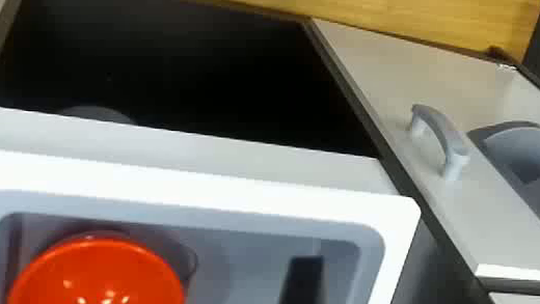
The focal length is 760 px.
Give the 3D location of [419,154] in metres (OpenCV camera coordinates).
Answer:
(0.104, 0.001, 0.526)

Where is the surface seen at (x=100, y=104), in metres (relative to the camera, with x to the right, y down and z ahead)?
(-0.178, -0.050, 0.865)

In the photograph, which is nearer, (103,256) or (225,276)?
(103,256)

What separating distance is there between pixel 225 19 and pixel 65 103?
19.0 centimetres

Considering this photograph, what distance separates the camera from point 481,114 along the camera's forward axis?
64.0 cm

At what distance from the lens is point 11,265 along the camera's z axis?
49.2cm

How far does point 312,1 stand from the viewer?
0.872 metres

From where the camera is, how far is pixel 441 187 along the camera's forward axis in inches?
19.05

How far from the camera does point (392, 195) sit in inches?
18.07

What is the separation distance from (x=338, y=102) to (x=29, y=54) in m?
0.324

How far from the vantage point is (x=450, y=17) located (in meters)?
0.880

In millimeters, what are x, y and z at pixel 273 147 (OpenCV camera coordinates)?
(3, -3, 514)

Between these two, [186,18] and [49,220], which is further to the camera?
[186,18]

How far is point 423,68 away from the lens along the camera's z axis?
2.393 feet

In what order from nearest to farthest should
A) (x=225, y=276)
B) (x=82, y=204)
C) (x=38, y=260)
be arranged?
(x=82, y=204)
(x=38, y=260)
(x=225, y=276)

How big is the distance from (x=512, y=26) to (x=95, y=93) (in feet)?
1.576

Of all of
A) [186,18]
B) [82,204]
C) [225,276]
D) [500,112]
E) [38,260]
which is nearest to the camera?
[82,204]

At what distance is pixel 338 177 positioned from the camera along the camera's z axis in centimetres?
48.4

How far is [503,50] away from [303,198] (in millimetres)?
515

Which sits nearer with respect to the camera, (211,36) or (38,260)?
(38,260)

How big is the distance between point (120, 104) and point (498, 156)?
0.462 m

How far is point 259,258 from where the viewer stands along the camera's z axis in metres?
0.568

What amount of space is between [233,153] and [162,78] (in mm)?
393
